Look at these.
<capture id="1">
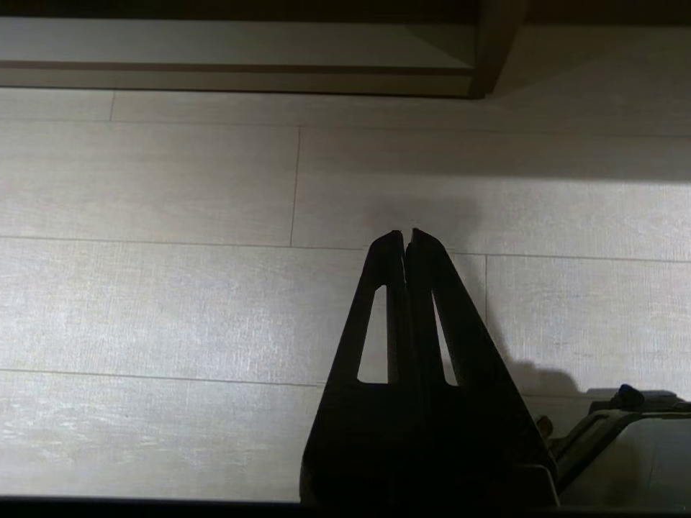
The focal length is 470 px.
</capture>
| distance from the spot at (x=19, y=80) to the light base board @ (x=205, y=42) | 12.7 inches |
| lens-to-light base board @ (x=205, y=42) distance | 27.6 inches |
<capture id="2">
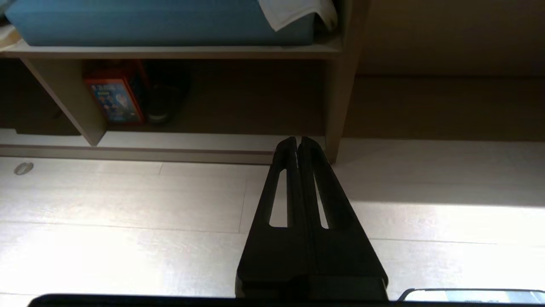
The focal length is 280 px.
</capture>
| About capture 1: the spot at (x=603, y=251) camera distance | 26.4 inches |
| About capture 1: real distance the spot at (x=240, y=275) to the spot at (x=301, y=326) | 4.7 inches |
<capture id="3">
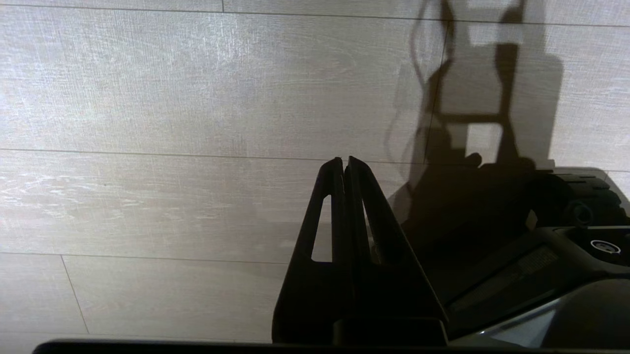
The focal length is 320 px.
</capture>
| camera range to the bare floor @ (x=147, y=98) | 18.0 inches |
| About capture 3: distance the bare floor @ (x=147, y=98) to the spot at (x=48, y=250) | 14.4 inches |
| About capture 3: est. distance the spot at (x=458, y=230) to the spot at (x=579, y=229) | 8.2 inches |
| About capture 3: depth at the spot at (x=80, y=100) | 18.1 inches |
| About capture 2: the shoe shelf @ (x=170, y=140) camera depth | 37.8 inches |
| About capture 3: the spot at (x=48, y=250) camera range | 22.7 inches |
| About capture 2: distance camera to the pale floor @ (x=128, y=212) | 34.5 inches |
